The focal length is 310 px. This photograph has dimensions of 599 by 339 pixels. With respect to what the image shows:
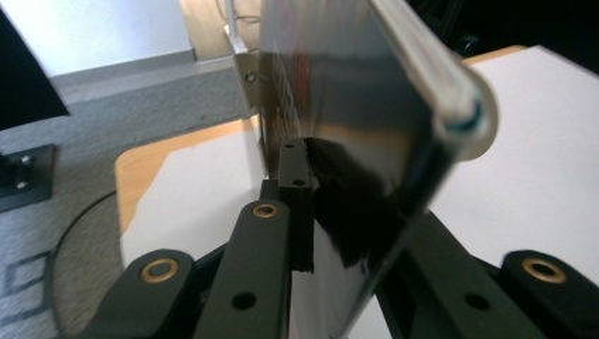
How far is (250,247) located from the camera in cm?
6.3

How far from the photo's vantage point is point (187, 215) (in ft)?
1.129

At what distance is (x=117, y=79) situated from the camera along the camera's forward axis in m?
1.584

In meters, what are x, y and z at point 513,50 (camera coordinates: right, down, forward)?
(0.427, -0.239, 0.607)

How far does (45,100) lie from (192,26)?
1.240 meters

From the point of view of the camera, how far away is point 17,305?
0.885m

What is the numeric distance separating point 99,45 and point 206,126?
0.678m

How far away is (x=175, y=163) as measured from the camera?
39.4 cm

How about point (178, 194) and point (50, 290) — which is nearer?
point (178, 194)

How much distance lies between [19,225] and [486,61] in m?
1.459

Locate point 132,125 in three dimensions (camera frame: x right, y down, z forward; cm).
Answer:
(-76.0, -20.4, 138.5)

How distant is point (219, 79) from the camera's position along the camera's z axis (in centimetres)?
163.0

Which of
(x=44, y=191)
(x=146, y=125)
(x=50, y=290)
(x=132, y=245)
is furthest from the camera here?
(x=146, y=125)

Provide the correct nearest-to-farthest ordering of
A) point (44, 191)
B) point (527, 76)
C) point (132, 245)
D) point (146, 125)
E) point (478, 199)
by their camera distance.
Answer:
1. point (132, 245)
2. point (478, 199)
3. point (527, 76)
4. point (44, 191)
5. point (146, 125)

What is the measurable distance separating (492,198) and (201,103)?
138.3cm

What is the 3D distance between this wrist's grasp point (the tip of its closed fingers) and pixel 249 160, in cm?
29.6

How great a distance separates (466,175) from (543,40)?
138.0cm

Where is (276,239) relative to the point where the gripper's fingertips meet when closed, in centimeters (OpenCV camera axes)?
(-1.5, 1.3, -4.6)

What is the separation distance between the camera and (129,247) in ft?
1.038

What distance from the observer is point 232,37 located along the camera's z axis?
6.071 ft

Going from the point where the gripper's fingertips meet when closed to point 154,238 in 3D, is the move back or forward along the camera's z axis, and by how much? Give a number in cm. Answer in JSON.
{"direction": "forward", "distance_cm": 21.3}

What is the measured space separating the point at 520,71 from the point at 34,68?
1299mm

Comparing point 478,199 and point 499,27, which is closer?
point 478,199

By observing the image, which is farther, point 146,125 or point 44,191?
point 146,125

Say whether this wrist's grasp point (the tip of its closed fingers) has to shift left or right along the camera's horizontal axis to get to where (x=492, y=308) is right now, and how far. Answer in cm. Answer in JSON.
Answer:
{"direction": "right", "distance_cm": 2.1}

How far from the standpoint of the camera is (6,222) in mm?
1060

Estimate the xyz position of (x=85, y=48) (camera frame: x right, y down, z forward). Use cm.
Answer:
(-101.7, -57.5, 144.3)
